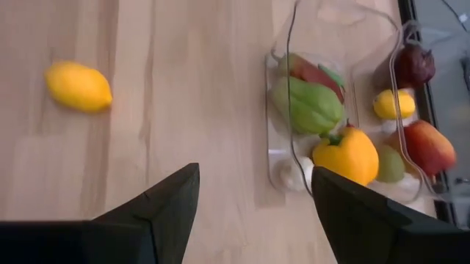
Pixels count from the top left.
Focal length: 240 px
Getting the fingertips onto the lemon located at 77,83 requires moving 7.1in to the left, 0.7in up and 6.2in forward.
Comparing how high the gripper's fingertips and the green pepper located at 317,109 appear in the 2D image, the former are lower.
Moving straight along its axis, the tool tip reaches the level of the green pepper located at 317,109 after 8.4in.
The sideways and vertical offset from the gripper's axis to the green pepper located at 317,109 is 3.8in to the right and 1.0in down.
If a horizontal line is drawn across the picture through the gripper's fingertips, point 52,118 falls above it.
